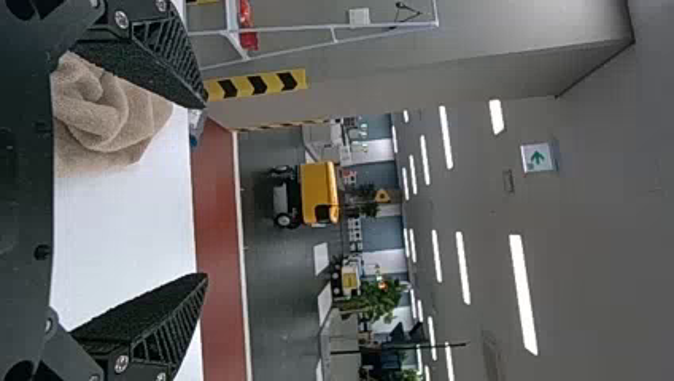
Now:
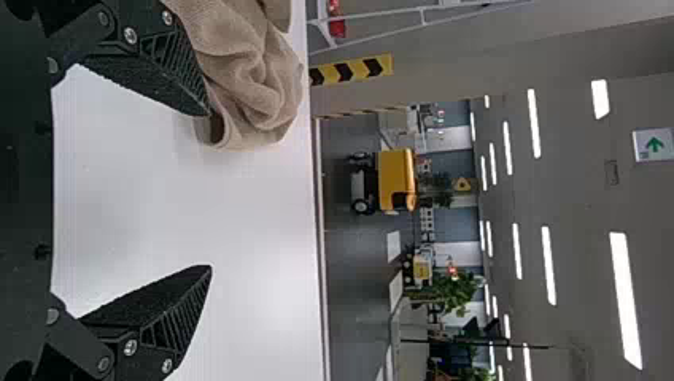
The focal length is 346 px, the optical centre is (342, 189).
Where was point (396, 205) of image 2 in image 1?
[320, 218]
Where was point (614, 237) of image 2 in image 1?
[512, 238]
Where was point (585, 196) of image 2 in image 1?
[489, 203]
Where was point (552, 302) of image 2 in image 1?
[467, 301]
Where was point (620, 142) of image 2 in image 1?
[513, 155]
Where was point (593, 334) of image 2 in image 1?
[501, 328]
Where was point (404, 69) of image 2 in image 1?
[318, 84]
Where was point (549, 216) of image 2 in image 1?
[461, 223]
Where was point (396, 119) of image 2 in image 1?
[320, 132]
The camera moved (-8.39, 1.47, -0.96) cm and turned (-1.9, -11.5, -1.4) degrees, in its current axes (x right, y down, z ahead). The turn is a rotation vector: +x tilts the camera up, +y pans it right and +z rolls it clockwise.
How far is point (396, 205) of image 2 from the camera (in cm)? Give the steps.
In image 1: (320, 218)
Lens distortion: small
Without the rotation = (320, 218) rotated by (1.9, 11.5, 1.4) degrees = (389, 207)
Parallax in x = 389 - 396 = -7 px, too small to triangulate
Depth by eye: about 401.9 cm
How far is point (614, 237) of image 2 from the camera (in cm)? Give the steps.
In image 1: (512, 238)
Lens distortion: small
Without the rotation = (512, 238) rotated by (1.9, 11.5, 1.4) degrees = (607, 238)
Parallax in x = 607 - 614 = -7 px, too small to triangulate
Depth by eye: about 336.0 cm
